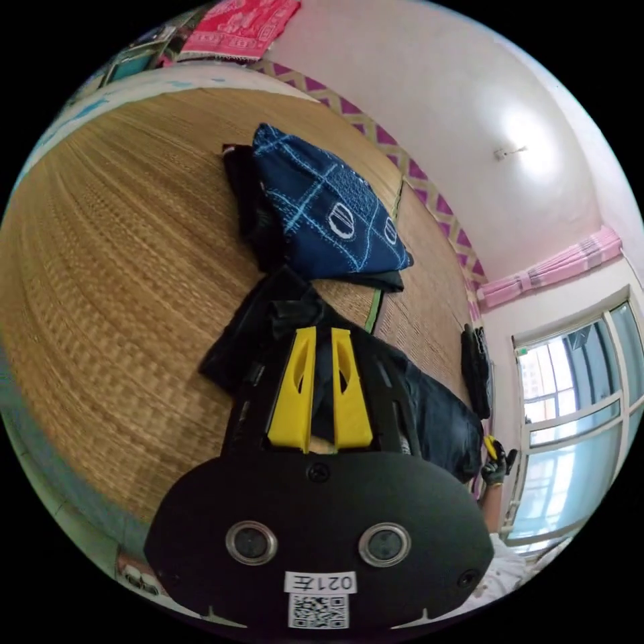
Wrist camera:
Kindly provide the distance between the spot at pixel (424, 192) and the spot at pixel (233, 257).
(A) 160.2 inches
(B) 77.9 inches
(B) 77.9 inches
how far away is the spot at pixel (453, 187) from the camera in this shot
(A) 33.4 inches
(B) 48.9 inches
(B) 48.9 inches
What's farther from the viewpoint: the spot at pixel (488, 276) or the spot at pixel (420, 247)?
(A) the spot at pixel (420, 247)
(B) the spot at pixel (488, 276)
(B) the spot at pixel (488, 276)
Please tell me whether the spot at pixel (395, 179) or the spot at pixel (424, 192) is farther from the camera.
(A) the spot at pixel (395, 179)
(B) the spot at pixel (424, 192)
(B) the spot at pixel (424, 192)
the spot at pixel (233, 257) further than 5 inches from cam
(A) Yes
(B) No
(A) Yes
